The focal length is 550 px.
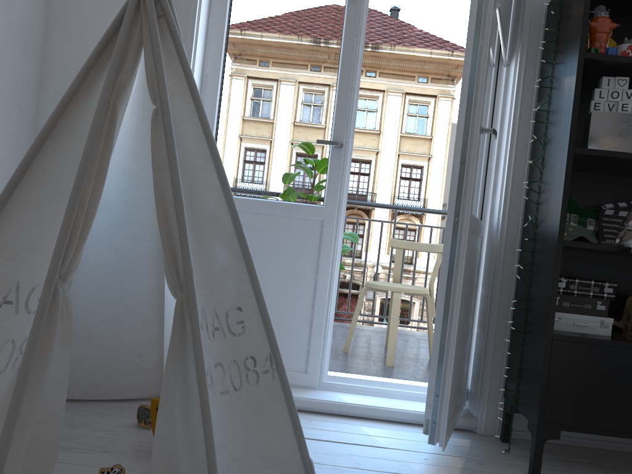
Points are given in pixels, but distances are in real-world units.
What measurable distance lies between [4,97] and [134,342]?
1011 millimetres

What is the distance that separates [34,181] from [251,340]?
689 millimetres

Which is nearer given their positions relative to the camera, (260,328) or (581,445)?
(260,328)

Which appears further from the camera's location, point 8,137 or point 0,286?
point 8,137

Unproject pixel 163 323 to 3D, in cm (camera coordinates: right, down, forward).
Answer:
(-56, 30, 201)

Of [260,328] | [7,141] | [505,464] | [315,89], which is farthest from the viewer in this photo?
[315,89]

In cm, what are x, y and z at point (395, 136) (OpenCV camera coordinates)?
(354, -470, 2443)

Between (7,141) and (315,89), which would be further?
(315,89)

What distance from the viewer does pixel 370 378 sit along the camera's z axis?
260cm

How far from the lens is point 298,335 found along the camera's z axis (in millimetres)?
2309

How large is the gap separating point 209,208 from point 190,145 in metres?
0.18

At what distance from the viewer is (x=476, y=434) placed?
2.12 m

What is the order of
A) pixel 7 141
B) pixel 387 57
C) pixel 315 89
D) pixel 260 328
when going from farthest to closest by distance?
1. pixel 387 57
2. pixel 315 89
3. pixel 7 141
4. pixel 260 328

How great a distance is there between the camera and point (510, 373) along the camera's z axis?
2051 millimetres

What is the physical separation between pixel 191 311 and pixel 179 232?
0.63ft

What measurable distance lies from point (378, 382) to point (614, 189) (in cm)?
121

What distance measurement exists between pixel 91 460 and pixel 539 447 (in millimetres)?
1367

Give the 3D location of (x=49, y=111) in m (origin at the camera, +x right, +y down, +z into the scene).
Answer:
(-1.07, -0.53, 2.21)

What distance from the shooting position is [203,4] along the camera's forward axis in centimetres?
221

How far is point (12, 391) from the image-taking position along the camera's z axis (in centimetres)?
114

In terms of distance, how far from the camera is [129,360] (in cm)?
199

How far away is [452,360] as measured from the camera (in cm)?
172

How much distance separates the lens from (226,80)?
2.33 meters
